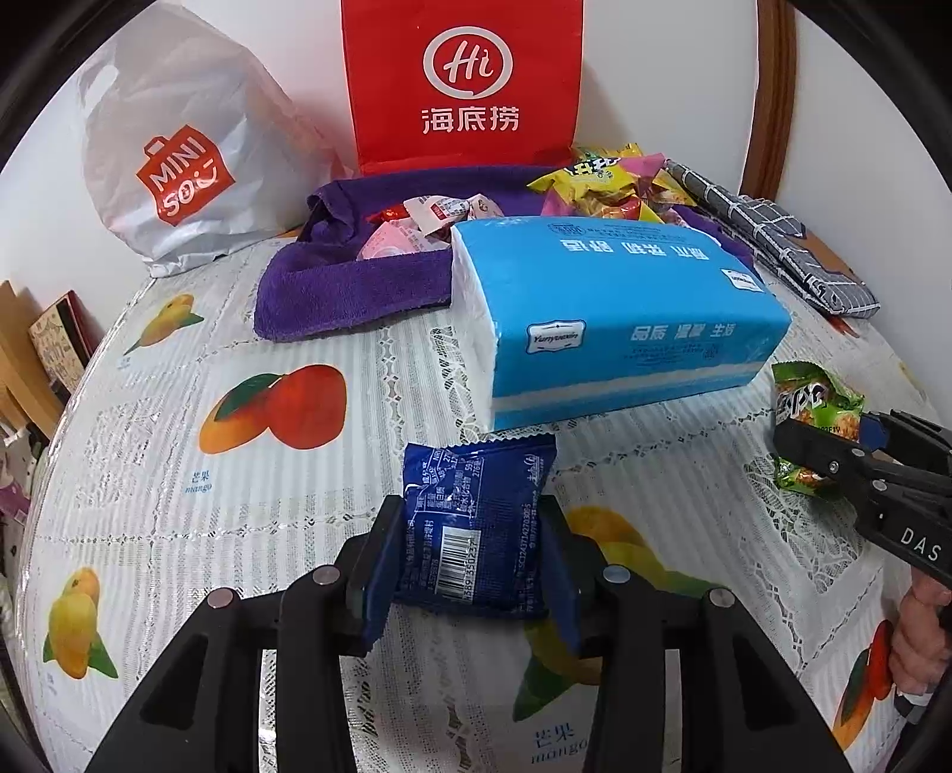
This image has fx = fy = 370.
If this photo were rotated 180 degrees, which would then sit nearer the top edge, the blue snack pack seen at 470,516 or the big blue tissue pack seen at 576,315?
the blue snack pack
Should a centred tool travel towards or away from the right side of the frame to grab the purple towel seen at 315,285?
away from
